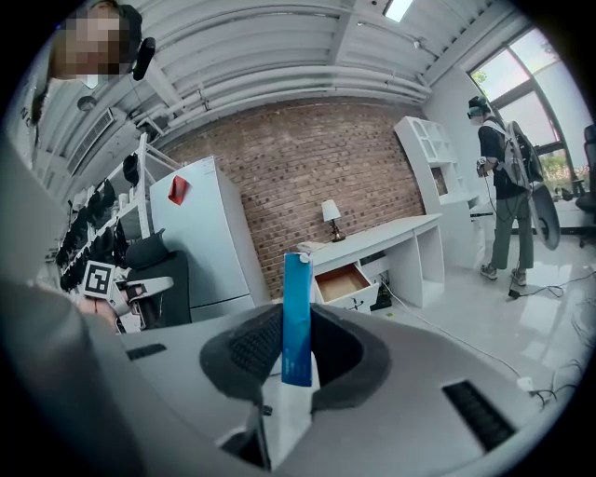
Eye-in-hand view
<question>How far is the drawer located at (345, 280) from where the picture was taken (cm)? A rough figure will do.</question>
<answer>approximately 89 centimeters</answer>
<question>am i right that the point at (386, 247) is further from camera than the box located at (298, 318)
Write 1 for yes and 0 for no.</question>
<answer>1</answer>
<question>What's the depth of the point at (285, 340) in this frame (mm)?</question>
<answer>approximately 93 millimeters</answer>
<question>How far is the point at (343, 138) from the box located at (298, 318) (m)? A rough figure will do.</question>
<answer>approximately 1.81 meters</answer>
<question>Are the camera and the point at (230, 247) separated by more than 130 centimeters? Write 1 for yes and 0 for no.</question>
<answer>0</answer>
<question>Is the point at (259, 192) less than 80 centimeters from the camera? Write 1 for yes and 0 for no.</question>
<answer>0</answer>
